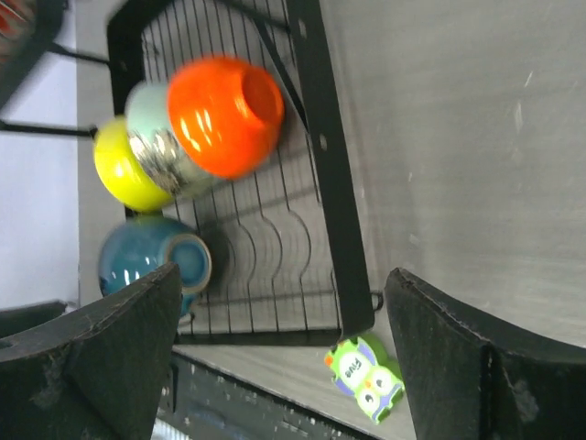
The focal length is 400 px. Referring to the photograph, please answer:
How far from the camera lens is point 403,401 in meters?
0.327

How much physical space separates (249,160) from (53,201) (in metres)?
0.603

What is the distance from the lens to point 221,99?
318 millimetres

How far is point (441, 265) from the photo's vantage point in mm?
305

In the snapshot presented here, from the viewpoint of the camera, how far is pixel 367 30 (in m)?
0.340

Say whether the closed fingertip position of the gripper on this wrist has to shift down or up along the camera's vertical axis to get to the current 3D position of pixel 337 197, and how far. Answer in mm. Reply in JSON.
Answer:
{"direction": "up", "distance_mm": 37}

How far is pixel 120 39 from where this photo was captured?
507 mm

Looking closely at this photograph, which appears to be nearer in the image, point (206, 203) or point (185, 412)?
point (206, 203)

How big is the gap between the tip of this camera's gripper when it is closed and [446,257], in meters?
0.196

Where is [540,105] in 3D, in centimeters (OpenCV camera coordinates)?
(16.3, -7.5, 26.0)

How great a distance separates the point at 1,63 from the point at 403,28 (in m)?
0.278

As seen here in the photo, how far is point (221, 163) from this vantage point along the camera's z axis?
343mm

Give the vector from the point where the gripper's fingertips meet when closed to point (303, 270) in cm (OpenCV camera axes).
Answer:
(1.4, 3.0, 24.0)

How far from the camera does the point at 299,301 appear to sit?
39.3 cm

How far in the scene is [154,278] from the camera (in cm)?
12.3

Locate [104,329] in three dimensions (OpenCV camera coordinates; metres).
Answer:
(-0.041, 0.024, 0.085)

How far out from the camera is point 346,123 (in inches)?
13.95

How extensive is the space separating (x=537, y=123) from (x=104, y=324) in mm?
283

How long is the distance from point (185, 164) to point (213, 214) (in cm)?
11.7

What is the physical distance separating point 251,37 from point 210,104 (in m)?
0.150

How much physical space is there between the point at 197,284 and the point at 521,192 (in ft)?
0.989

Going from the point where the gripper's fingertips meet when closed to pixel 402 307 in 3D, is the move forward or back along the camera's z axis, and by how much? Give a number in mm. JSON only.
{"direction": "back", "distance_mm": 23}

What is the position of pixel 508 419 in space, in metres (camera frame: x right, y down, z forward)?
(0.037, 0.034, 0.066)

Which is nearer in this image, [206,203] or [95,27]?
[206,203]

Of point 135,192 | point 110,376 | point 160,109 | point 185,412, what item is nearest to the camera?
point 110,376

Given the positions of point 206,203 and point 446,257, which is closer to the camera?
point 446,257

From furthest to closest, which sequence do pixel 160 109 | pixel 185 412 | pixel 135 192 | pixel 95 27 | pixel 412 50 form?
pixel 95 27, pixel 185 412, pixel 135 192, pixel 160 109, pixel 412 50
